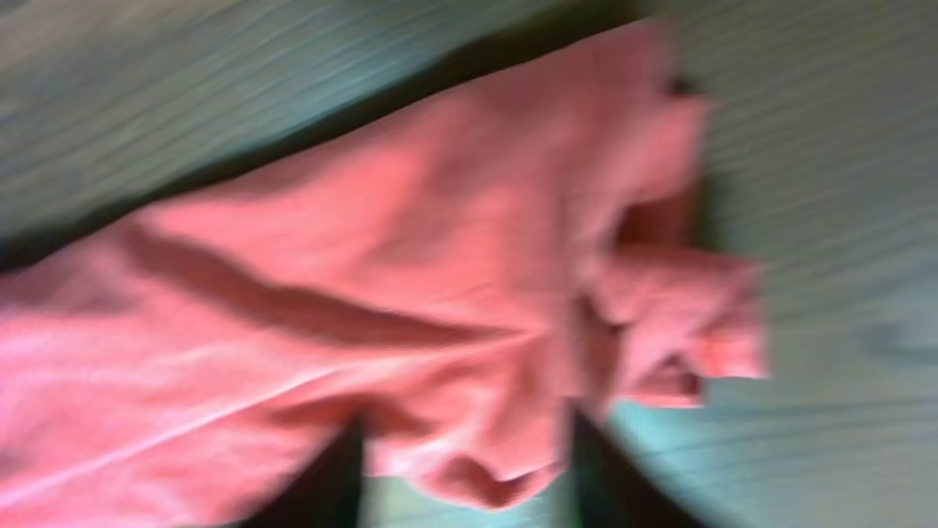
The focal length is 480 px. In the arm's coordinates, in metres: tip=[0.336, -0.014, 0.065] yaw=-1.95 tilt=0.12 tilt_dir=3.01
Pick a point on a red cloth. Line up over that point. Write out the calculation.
Red cloth: pixel (402, 279)
Going straight down, the gripper lands at: (459, 269)
Error right in the image: about -0.018 m
Error up in the image: about -0.005 m
Image right, in the arm's axes = (cos(yaw), sin(yaw)) = (cos(-1.95), sin(-1.95)) = (-0.370, -0.929)
Image up, in the arm's axes = (-sin(yaw), cos(yaw)) = (0.929, -0.370)
Move = error right * image right + error up * image up = -0.018 * (-0.370, -0.929) + (-0.005) * (0.929, -0.370) = (0.002, 0.019) m
Goal = tip + move = (0.336, -0.014) + (0.002, 0.019) = (0.338, 0.005) m
Distance to move = sqrt(0.002^2 + 0.019^2) = 0.019 m
Lined up to begin with (within 0.02 m)? 0.019 < 0.02, so yes
